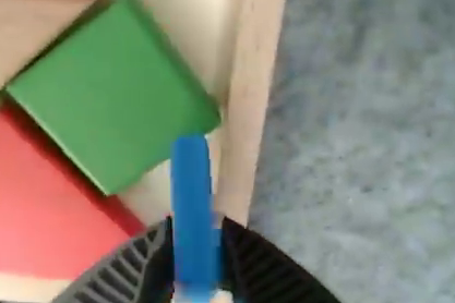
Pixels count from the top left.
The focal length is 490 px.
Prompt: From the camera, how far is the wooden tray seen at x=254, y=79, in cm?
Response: 11.1 cm

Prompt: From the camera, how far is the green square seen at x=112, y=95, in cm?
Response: 10.9 cm

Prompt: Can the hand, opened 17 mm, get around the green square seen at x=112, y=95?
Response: no

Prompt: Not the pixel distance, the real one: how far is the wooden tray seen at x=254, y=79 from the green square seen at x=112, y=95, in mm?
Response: 32 mm

